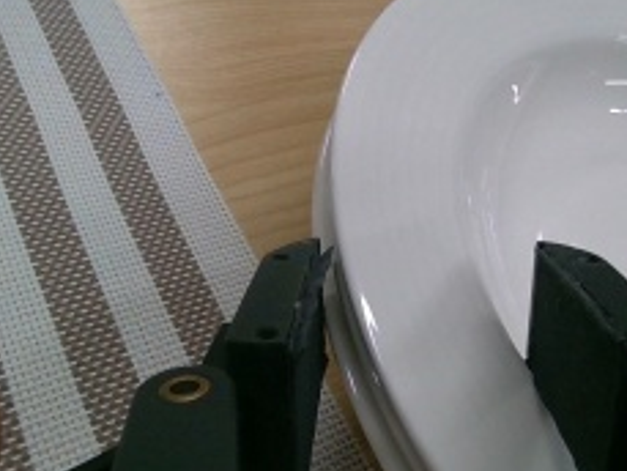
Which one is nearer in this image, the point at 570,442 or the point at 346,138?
the point at 570,442

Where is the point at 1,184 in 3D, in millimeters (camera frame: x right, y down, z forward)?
(-75, -12, 152)

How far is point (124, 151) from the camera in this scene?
0.17m

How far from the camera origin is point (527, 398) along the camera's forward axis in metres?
0.09

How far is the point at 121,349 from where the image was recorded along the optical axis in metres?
0.13

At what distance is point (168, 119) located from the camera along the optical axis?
7.06 inches

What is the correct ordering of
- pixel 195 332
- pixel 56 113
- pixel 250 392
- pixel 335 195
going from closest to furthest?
pixel 250 392 < pixel 335 195 < pixel 195 332 < pixel 56 113

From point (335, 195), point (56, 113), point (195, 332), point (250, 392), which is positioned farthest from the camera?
point (56, 113)

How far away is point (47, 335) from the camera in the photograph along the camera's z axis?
5.20 inches

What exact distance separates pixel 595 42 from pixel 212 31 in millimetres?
124

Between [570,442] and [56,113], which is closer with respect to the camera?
[570,442]

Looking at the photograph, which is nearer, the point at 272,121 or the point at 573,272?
the point at 573,272

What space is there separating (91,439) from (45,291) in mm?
36

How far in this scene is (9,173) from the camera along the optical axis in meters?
0.15

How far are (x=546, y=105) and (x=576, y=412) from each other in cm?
11.5

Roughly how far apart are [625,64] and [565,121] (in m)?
0.03

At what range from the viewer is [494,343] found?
0.09 meters

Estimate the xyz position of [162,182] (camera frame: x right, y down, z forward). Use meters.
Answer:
(-0.040, -0.014, 0.165)

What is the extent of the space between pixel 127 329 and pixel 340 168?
6.6 cm

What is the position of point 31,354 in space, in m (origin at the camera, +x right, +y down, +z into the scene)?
(-0.058, 0.025, 0.129)

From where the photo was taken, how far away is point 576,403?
0.07 m

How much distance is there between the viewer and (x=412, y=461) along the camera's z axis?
81mm
